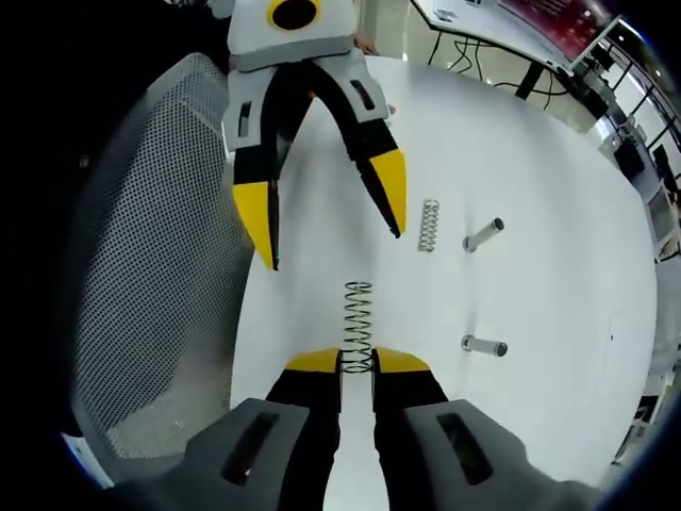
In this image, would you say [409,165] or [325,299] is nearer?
[325,299]

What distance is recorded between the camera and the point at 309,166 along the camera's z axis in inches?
9.55

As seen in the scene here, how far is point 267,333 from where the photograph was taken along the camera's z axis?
19.3 cm

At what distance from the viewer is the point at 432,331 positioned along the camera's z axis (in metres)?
0.189

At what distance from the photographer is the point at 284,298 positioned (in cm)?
20.2

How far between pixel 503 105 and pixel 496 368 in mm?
438

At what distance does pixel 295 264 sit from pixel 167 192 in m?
0.142

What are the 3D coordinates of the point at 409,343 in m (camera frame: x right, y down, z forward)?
(0.054, 0.083, 0.187)

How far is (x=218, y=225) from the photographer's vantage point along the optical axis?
0.211 meters

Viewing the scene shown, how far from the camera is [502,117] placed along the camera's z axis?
27.4 cm

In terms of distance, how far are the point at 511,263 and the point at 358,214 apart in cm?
18.0

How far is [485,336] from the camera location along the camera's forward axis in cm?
18.4

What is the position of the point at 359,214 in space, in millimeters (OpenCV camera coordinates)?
(10, -36, 223)

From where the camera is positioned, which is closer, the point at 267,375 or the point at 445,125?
the point at 267,375

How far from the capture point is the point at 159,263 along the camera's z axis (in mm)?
146

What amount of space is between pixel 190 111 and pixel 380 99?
17.4cm

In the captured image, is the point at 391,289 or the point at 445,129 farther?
the point at 445,129
